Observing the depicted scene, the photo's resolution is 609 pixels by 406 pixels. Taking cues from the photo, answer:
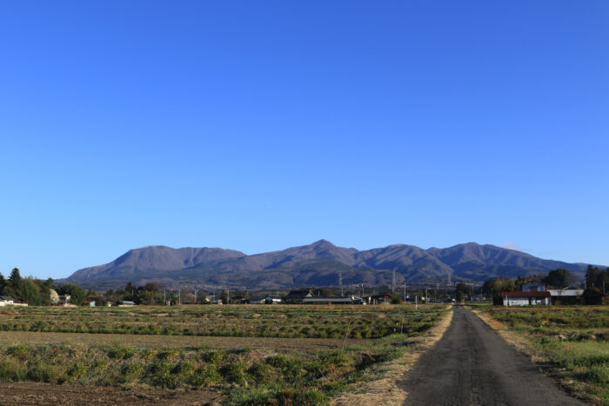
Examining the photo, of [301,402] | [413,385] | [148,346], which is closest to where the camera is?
[301,402]

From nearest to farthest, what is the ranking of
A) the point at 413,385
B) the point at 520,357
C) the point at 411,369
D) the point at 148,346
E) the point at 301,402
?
the point at 301,402 → the point at 413,385 → the point at 411,369 → the point at 520,357 → the point at 148,346

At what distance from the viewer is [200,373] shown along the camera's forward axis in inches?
992

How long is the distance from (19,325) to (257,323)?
30.0 m

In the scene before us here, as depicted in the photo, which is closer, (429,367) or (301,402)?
(301,402)

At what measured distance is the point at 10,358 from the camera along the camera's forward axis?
95.0 ft

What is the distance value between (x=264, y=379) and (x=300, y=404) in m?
8.95

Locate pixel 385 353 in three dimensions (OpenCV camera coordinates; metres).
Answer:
(4.58, 8.47, 29.00)

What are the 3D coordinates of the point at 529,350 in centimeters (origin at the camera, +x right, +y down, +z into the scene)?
(1329, 874, 3045)

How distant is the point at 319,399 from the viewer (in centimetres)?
1602

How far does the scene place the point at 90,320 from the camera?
2982 inches

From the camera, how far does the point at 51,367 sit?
88.2 ft

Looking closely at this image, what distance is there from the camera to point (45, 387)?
78.3ft

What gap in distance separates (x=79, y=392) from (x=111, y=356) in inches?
253

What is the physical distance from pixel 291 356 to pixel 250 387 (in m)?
6.66

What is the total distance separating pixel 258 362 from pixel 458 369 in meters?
10.1

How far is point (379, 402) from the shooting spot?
16.3m

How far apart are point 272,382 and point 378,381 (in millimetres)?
5877

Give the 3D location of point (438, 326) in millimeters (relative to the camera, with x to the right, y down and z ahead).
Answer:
(14261, 13108, 54688)

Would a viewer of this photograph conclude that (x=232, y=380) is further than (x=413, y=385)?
Yes

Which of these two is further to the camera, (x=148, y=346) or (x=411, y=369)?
(x=148, y=346)

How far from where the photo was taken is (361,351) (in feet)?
98.1

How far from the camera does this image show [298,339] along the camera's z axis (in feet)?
159
